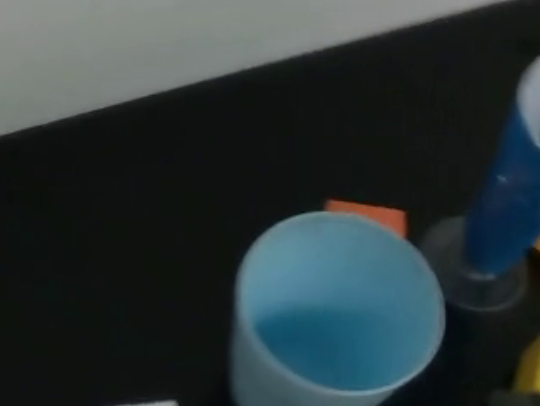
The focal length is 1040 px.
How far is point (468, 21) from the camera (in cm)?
65.0
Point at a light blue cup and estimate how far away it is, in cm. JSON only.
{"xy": [339, 307], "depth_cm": 46.5}
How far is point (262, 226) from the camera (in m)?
0.548
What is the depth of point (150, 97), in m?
0.595
